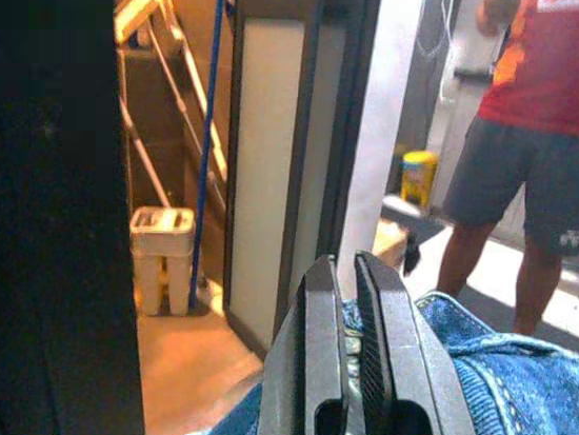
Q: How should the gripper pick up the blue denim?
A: Pinch a raised fold of the fabric and lift it slowly so it doesn't slip or snag.
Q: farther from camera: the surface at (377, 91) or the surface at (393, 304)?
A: The surface at (377, 91)
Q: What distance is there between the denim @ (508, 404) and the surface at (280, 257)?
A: 90.2 centimeters
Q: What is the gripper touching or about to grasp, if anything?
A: It appears to be at the blue denim.
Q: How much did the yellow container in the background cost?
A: I can't tell its price from a photo.
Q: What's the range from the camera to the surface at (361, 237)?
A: 116.7 centimeters
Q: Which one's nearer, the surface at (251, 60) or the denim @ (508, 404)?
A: The denim @ (508, 404)
